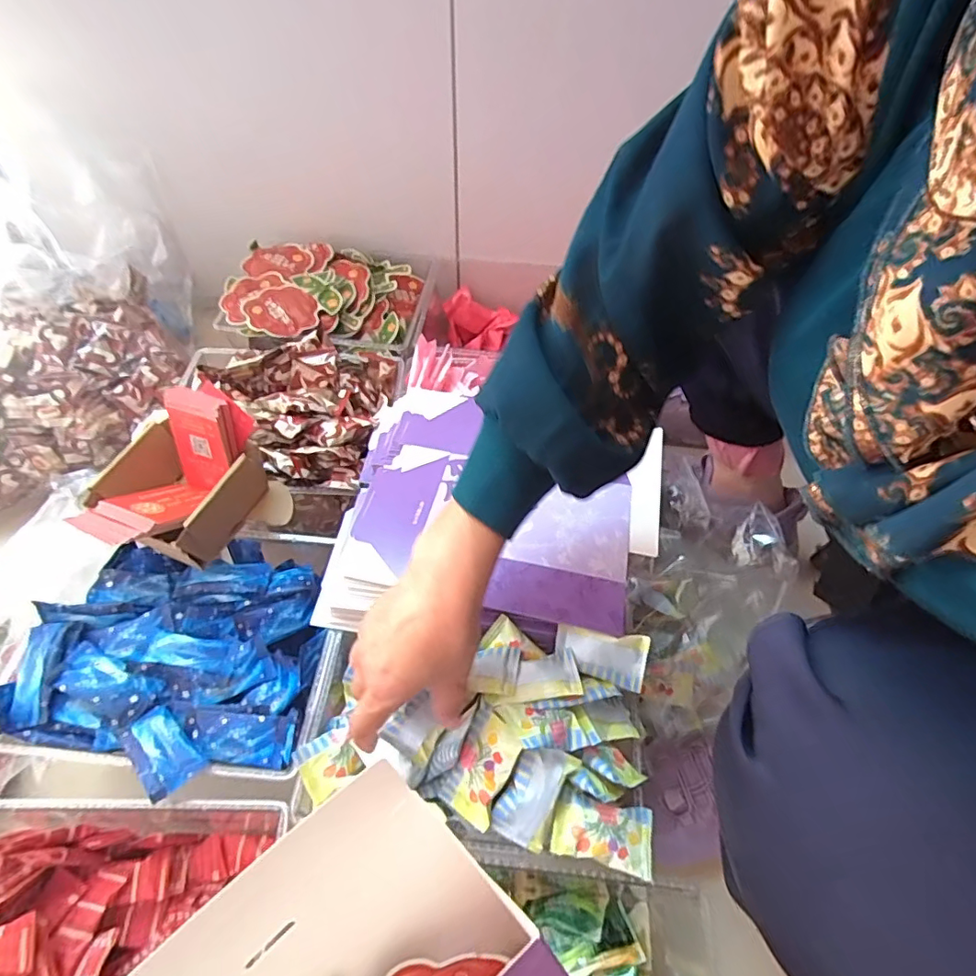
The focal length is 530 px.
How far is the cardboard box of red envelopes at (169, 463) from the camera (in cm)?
47.4
